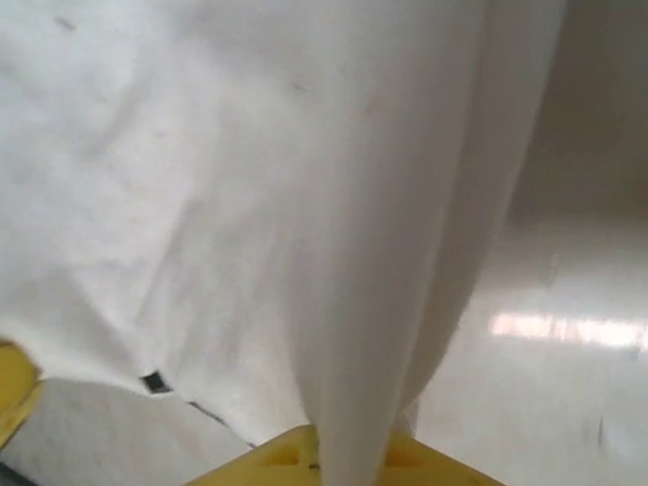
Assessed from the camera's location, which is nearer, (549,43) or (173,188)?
(549,43)

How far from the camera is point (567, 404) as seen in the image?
129 millimetres

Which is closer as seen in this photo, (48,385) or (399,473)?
(399,473)

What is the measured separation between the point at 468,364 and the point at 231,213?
2.89 inches

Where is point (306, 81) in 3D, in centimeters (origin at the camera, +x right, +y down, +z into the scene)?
(-0.4, -3.5, 13.0)

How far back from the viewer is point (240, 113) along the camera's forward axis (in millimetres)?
150

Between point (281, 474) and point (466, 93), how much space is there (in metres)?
0.065

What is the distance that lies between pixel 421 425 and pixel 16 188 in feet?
0.548

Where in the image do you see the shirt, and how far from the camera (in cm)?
[234,123], 15.3 cm

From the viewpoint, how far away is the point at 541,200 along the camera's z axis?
0.380ft

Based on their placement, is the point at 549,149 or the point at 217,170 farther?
the point at 217,170

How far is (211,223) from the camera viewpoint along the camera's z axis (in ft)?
0.562

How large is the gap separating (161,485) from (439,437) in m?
0.194

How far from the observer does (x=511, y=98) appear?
0.104 metres

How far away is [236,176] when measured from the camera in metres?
0.159

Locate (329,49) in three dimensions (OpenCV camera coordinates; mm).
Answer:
(1, -38, 119)

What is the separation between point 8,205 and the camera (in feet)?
0.737

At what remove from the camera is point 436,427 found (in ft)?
0.519
